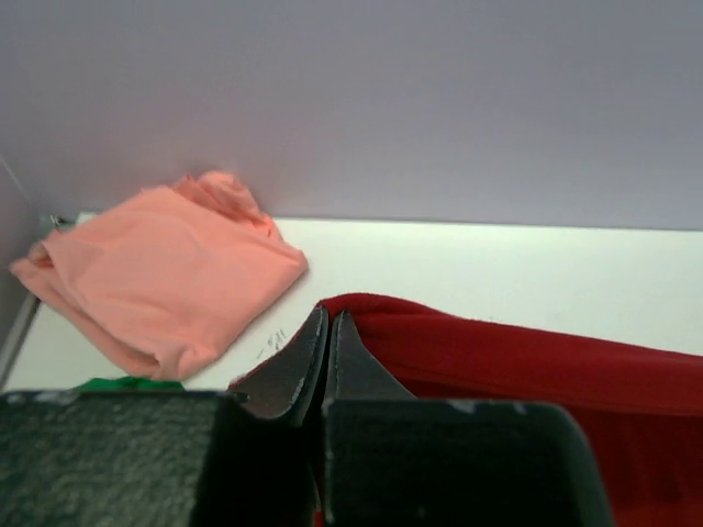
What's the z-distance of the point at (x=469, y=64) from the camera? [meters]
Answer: about 0.403 m
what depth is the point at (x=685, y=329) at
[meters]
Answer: about 0.511 m
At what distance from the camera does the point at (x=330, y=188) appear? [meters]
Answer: about 0.521 m
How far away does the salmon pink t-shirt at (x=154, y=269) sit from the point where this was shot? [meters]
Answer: about 0.431 m
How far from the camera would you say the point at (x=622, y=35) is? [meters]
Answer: about 0.387 m
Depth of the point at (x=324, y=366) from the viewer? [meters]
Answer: about 0.095 m
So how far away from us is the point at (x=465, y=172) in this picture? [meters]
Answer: about 0.513 m
